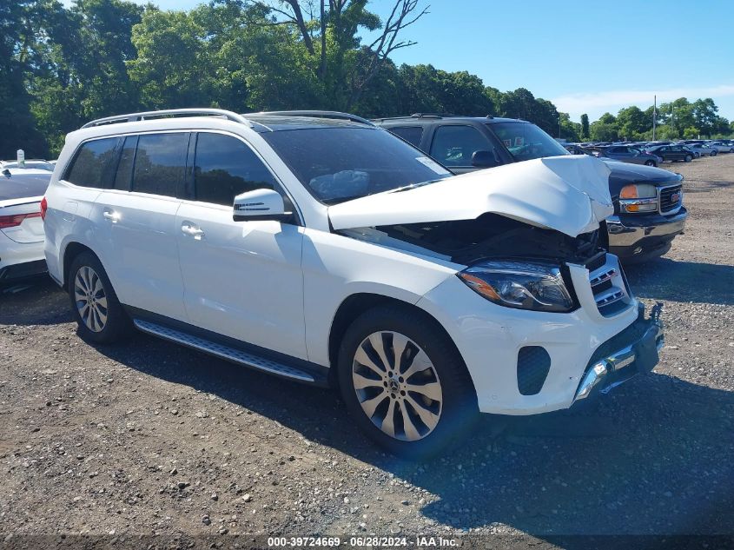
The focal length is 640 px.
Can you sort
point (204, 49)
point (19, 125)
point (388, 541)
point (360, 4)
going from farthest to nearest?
1. point (19, 125)
2. point (204, 49)
3. point (360, 4)
4. point (388, 541)

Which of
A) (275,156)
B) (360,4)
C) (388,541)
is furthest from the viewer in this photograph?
(360,4)

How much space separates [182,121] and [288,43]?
76.8 feet

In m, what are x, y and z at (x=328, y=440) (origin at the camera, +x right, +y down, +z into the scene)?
(-0.22, 0.96, 3.75)

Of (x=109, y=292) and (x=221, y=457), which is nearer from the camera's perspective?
(x=221, y=457)

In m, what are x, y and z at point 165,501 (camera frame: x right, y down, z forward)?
(-0.99, 1.12, 3.17)

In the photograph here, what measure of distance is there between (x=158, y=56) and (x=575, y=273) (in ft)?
103

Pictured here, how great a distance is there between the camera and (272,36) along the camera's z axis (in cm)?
2508

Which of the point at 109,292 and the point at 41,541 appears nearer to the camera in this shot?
the point at 41,541

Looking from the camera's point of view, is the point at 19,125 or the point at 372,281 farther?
the point at 19,125

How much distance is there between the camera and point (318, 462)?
3.49 metres

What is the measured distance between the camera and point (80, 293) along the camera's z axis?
5.52m

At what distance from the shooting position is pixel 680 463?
132 inches

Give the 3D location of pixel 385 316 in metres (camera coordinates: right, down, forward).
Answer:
(0.09, 0.21, 3.32)

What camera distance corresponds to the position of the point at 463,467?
3381mm

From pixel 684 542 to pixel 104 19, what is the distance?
4850 centimetres

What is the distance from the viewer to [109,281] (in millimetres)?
5156

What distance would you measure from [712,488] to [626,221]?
4210 millimetres

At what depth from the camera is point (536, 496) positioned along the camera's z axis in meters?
3.10

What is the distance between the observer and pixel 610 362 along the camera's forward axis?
3.19m

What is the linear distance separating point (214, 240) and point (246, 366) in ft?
2.73

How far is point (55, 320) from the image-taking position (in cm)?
648

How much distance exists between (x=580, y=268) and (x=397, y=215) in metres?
0.96
